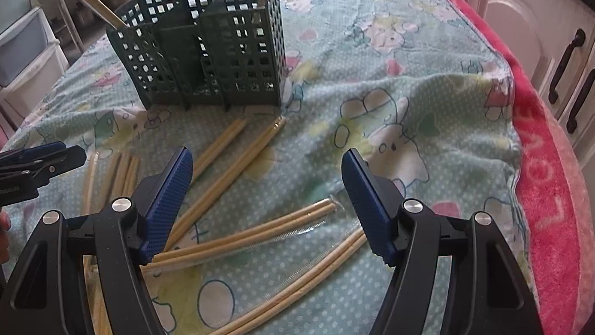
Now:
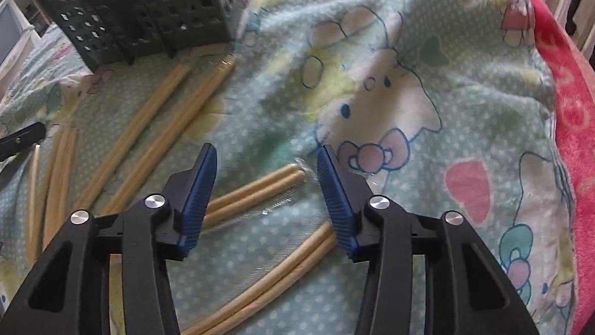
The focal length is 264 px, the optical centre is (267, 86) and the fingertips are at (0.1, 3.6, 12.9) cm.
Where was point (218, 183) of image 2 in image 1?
[274, 209]
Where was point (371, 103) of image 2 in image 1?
[382, 161]
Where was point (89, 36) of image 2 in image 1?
[149, 78]
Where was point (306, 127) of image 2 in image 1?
[336, 175]
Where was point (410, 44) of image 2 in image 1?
[413, 120]
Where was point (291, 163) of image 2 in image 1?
[326, 198]
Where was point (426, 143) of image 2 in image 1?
[416, 189]
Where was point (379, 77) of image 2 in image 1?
[389, 143]
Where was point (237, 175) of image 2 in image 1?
[289, 204]
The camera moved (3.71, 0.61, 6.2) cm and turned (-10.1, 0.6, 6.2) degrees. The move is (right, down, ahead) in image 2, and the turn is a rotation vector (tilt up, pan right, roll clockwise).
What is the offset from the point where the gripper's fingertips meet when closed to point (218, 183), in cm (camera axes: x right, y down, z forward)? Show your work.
In image 1: (274, 209)
Lens distortion: too large to triangulate
Depth ≈ 13.0 cm
Right of the camera ≈ -2.6 cm
Down from the camera ≈ 5.1 cm
Offset = (right, down, depth) − fingertips = (-2.6, 5.1, 13.0) − (0.1, 3.6, 12.9) = (-2.7, 1.5, 0.1) cm
If I closed now, would that point be between the fingertips? maybe
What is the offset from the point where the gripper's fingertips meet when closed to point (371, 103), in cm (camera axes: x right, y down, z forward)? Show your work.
In image 1: (382, 161)
Lens distortion: too large to triangulate
Depth ≈ 13.4 cm
Right of the camera ≈ 5.6 cm
Down from the camera ≈ 0.9 cm
Offset = (right, down, depth) − fingertips = (5.6, 0.9, 13.4) − (0.1, 3.6, 12.9) = (5.5, -2.7, 0.5) cm
If I closed now, would that point be between the fingertips? no
